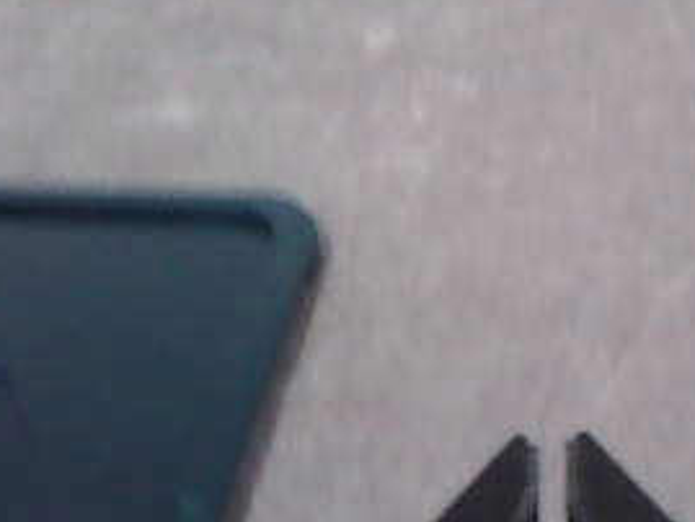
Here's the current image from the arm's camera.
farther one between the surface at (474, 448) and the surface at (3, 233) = surface at (3, 233)
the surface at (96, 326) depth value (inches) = 12.9
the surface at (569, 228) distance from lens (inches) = 14.0
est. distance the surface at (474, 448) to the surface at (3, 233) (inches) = 6.2
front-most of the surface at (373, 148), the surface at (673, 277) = surface at (673, 277)
